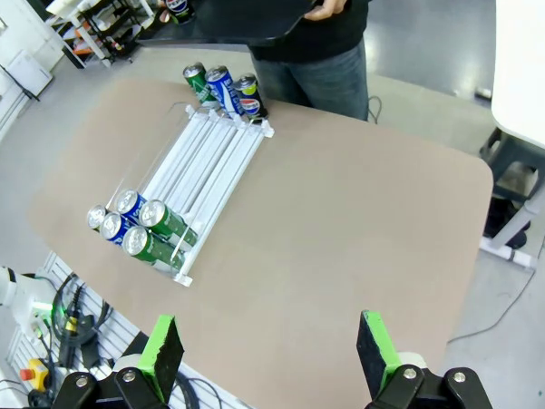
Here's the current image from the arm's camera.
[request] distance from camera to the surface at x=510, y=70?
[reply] 65 cm
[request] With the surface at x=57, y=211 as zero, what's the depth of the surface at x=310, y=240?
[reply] -23 cm
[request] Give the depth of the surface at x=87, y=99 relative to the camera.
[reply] 259 cm
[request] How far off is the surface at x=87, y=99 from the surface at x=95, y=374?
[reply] 265 cm
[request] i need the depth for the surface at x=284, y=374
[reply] 50 cm
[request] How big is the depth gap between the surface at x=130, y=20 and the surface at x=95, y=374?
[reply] 199 cm
